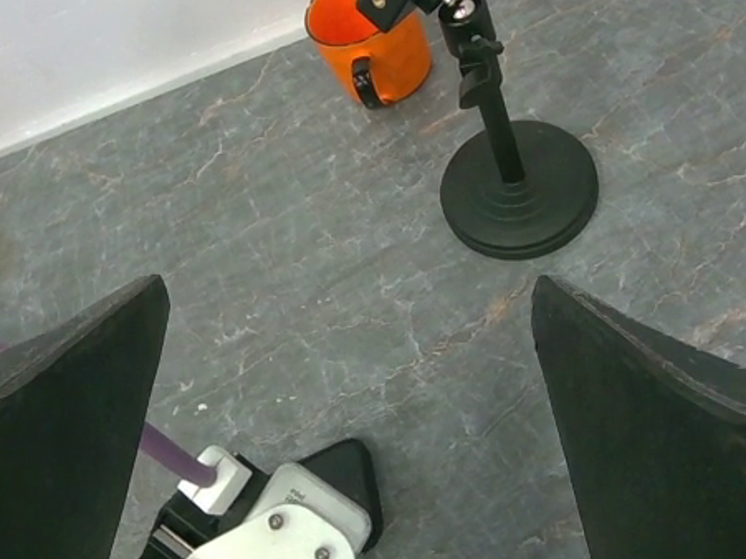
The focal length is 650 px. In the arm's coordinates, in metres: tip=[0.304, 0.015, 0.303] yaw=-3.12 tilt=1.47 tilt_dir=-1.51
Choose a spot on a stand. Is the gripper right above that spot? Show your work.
Stand: pixel (513, 191)
Going straight down, the gripper lands at: (537, 495)
Error right in the picture ~ 0.018 m (measured in the arm's xy plane; from this camera angle, the point appears left of the landing spot)
Error up in the picture ~ 0.194 m
Picture right, in the arm's axes = (cos(yaw), sin(yaw)) = (cos(-3.12), sin(-3.12)) = (-1.000, -0.022)
Picture up, in the arm's axes = (-sin(yaw), cos(yaw)) = (0.022, -1.000)
Move = error right * picture right + error up * picture up = 0.018 * (-1.000, -0.022) + 0.194 * (0.022, -1.000) = (-0.014, -0.194) m
New position = tip + move = (0.304, 0.015) + (-0.014, -0.194) = (0.290, -0.179) m
Distance to move = sqrt((-0.014)**2 + (-0.194)**2) = 0.195 m
Lined up (within 0.02 m)? 0.195 >= 0.02, so no
